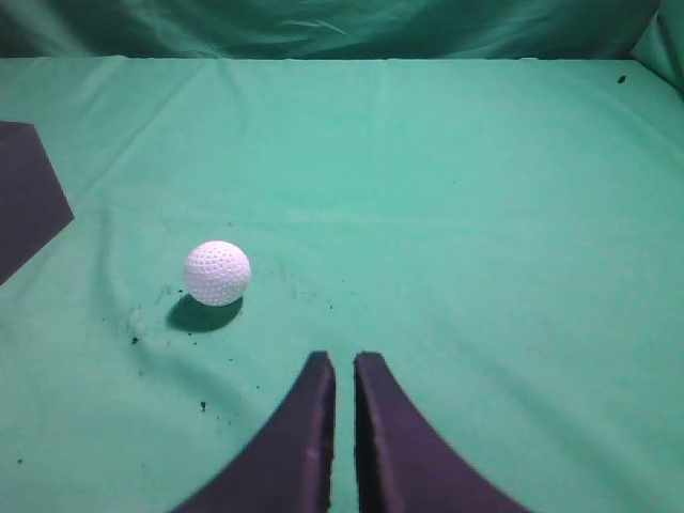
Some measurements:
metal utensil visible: No.
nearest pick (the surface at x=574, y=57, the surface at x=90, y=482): The surface at x=90, y=482.
